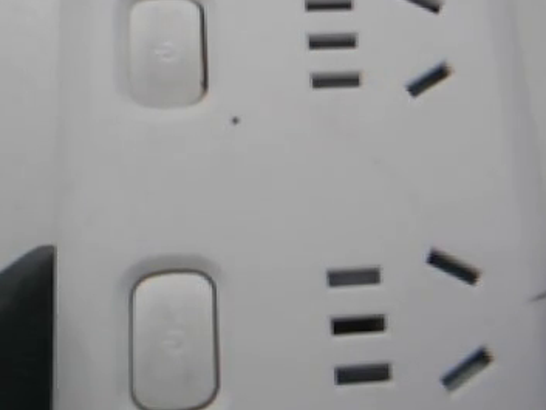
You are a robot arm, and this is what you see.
At what distance from the camera does pixel (163, 396) appear?

The camera is 10.1 centimeters from pixel (163, 396).

Is pixel (87, 398) in excess of 20 centimeters from the lens? Yes or no?

No.

Estimate the distance between the camera and pixel (174, 90).

About 10.8 centimeters from the camera.

Pixel (255, 211) is how far from the camera?

About 10.5 centimeters.

How far off is pixel (285, 285) from whoever took this picture?

About 10.4 centimeters.

camera to pixel (534, 95) distance pls

The camera is 14.7 centimeters from pixel (534, 95).

